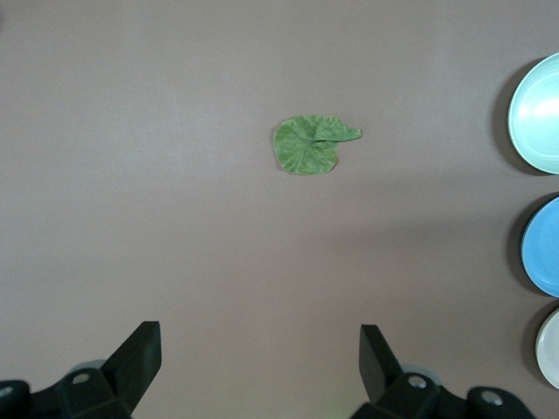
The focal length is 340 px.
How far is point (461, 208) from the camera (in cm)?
60.5
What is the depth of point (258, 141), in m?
0.60
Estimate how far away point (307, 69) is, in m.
0.57
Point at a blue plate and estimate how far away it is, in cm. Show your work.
Location: (540, 240)
Opposite edges: (540, 209), (540, 288)
Apparent size = 288 - 209 = 79 px
Physical size ~ 14.2 cm
Distance from the camera = focal length * physical size / apparent size = 340 * 14.2 / 79 = 61.1 cm
